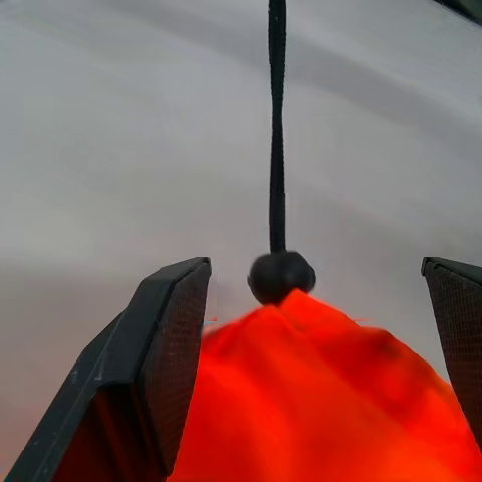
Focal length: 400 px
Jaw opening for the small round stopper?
1.8 cm

